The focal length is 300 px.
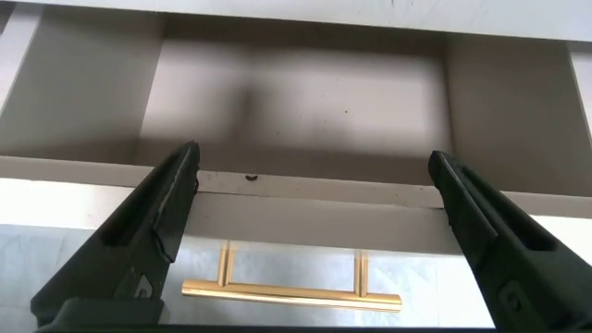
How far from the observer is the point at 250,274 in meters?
0.61

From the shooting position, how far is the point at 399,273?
0.61 metres

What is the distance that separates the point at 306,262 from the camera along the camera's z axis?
24.40 inches

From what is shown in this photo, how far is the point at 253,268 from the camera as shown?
615mm

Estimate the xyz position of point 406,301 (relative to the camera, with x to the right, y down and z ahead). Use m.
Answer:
(0.219, 0.268, 0.596)

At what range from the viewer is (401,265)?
61.1cm

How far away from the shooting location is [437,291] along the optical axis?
1.955ft

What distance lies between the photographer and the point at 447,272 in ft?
1.98

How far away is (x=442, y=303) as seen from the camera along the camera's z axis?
58.9cm

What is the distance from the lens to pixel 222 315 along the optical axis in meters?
0.59
